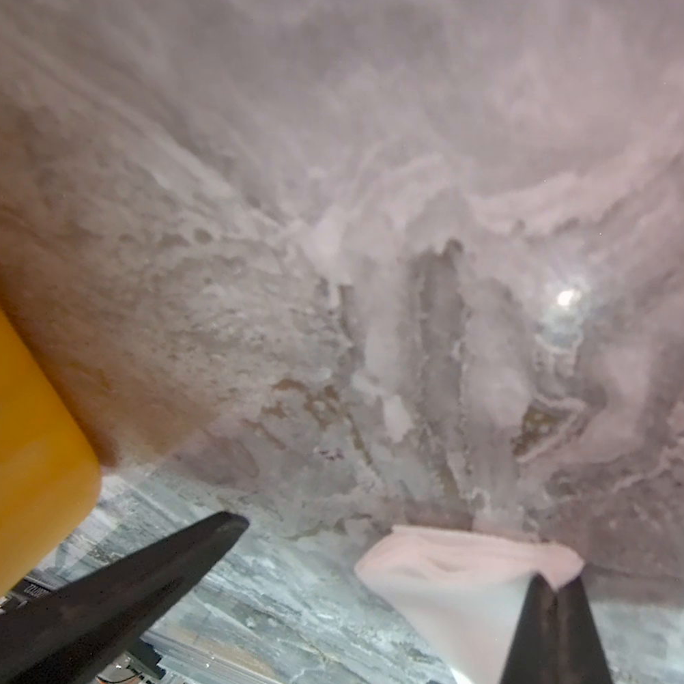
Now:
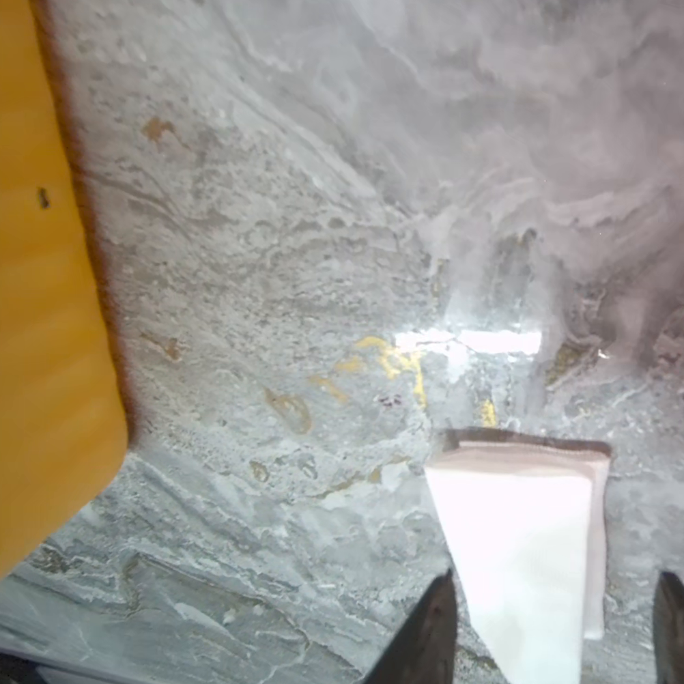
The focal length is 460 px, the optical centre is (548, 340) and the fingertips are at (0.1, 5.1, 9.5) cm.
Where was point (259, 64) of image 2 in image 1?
[29, 3]
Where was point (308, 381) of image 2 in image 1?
[241, 425]
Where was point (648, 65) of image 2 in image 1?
out of view
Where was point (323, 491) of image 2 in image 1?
[293, 534]
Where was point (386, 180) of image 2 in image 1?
[239, 172]
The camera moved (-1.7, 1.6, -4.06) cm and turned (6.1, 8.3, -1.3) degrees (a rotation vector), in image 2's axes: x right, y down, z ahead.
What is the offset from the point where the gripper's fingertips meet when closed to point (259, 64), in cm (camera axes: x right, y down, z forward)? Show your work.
Same point in image 1: (29, 3)
Lens distortion: small
Corrected for the turn = (29, 3) rotated by (-6.1, -8.3, 1.3) degrees = (-90, 4)
Disparity in x = -90 - 259 = -349 px
Pixels from centre = -90 - 548 = -638 px
Depth = (focal length · move right - pixels from centre · move ahead) / disparity = (460 · (-1.7) - (-638) · (-4.06)) / (-349) = (-782 - 2590.28) / (-349) = -3372.28 / (-349) = 9.7 cm
Right of the camera ≈ -6.1 cm
Down from the camera ≈ -5.4 cm
From the fingertips = (right, down, depth) - fingertips = (-6.1, -5.4, 9.7) - (0.1, 5.1, 9.5) = (-6.2, -10.5, 0.2) cm
If I closed now, would that point be between the fingertips? no
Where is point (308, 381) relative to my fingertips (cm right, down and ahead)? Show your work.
Same point in image 1: (241, 425)
Lens distortion: small
Corrected for the turn = (241, 425) rotated by (-6.1, -8.3, 1.3) degrees = (120, 482)
Disparity in x = 120 - 308 = -188 px
Pixels from centre = 120 - 548 = -428 px
Depth = (focal length · move right - pixels from centre · move ahead) / disparity = (460 · (-1.7) - (-428) · (-4.06)) / (-188) = (-782 - 1737.68) / (-188) = -2519.68 / (-188) = 13.4 cm
Right of the camera = (x - centre x) · depth / focal length = (308 - 548) · 13.4 / 460 = -7.0 cm
Down from the camera = (y - centre y) · depth / focal length = (381 - 340) · 13.4 / 460 = 1.2 cm
From the fingertips = (right, down, depth) - fingertips = (-7.0, 1.2, 13.4) - (0.1, 5.1, 9.5) = (-7.1, -3.9, 3.9) cm
If I closed now, would that point be between the fingertips? no
